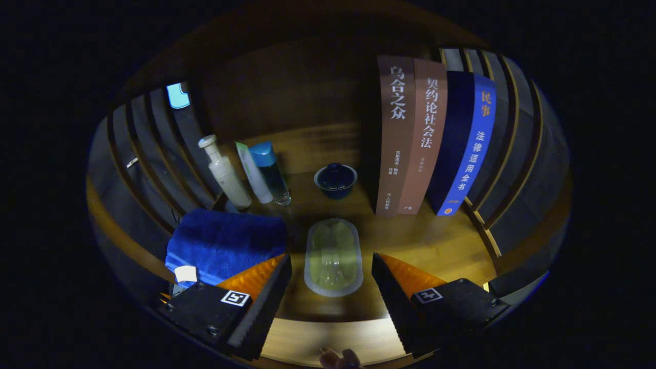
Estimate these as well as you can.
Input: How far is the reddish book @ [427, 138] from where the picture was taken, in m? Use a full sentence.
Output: From the viewpoint of this photo, the reddish book @ [427, 138] is 0.161 m away.
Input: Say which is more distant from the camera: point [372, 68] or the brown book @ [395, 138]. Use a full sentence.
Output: Ranking point [372, 68] and the brown book @ [395, 138] by depth, the farther comes out as point [372, 68].
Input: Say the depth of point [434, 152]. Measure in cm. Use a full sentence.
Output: The depth of point [434, 152] is 17.3 cm.
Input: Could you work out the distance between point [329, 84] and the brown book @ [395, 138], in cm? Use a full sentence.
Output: distance from point [329, 84] to the brown book @ [395, 138] is roughly 19.4 cm
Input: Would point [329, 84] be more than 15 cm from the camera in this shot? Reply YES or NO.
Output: YES
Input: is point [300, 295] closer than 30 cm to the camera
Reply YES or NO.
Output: YES
